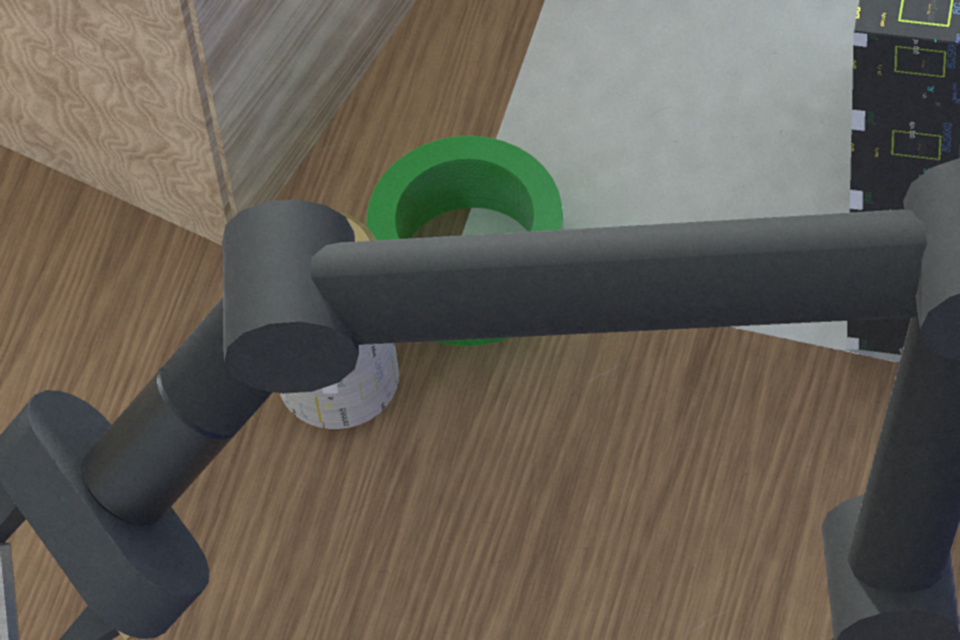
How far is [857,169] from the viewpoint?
202.6cm

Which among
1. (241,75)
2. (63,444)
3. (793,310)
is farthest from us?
(241,75)

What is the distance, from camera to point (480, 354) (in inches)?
86.02

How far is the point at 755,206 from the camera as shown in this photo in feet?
7.299

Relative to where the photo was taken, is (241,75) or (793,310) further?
(241,75)

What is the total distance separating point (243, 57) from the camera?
83.90 inches

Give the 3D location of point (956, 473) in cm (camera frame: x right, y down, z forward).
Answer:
(21.5, 6.9, 180.3)

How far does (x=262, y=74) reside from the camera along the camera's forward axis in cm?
216.3

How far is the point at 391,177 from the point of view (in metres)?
2.193

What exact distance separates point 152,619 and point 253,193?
421mm

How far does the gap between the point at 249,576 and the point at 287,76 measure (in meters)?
0.280

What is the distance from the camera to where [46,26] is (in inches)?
84.19

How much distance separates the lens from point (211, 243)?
2236 mm

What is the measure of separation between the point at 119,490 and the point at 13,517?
0.083m

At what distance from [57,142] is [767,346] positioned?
0.414m

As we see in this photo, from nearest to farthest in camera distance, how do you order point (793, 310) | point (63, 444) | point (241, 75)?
point (793, 310)
point (63, 444)
point (241, 75)

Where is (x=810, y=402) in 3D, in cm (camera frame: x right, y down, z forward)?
(17.8, 4.4, 215.5)

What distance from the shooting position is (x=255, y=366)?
1794 mm

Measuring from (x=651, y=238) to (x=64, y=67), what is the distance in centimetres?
53.8

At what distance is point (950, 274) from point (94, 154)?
0.703 m

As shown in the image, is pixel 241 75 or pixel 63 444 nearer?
pixel 63 444

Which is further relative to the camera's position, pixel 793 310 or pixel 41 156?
pixel 41 156

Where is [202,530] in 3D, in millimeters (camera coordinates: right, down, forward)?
(-148, 112, 2137)
